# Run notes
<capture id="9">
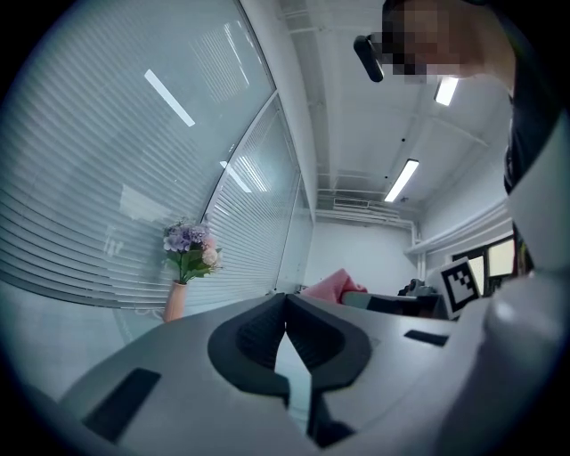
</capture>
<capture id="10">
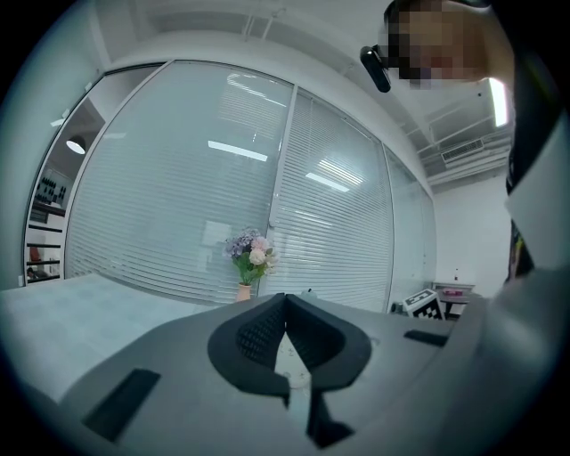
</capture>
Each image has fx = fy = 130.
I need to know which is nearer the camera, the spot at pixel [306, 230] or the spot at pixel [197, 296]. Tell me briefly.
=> The spot at pixel [197, 296] is closest.
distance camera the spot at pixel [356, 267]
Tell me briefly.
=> Somewhere near 0.78 meters.
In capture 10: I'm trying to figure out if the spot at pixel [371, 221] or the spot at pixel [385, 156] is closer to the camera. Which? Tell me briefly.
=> The spot at pixel [371, 221] is closer.
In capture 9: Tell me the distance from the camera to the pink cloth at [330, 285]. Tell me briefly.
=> Somewhere near 0.19 meters.
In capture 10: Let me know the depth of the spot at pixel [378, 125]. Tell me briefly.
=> Around 1.25 meters.
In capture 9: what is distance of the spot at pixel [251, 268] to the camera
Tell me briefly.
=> I'd estimate 0.92 meters.
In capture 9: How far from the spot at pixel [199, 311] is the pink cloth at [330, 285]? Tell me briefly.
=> Roughly 0.54 meters.
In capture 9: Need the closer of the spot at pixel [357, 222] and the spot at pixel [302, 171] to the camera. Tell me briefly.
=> The spot at pixel [302, 171] is nearer the lens.
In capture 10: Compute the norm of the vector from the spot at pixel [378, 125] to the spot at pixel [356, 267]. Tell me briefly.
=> About 1.80 meters.
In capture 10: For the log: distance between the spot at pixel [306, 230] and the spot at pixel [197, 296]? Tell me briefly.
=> Just about 0.58 meters.
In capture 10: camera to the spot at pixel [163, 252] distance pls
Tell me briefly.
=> The spot at pixel [163, 252] sits about 0.42 meters away.
